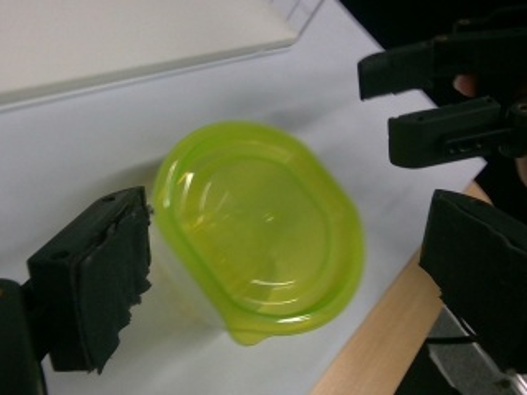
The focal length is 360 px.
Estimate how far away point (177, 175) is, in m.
0.15
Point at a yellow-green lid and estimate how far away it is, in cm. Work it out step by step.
Location: (257, 219)
Edges: (196, 132), (327, 319)
Size in the image = √((327 - 196)² + (319 - 132)²) = 228 px
Actual size ≈ 10.3 cm
Depth = focal length · actual size / size in the image = 360 · 10.3 / 228 = 16.3 cm
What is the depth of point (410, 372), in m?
0.26
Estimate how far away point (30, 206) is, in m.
0.18
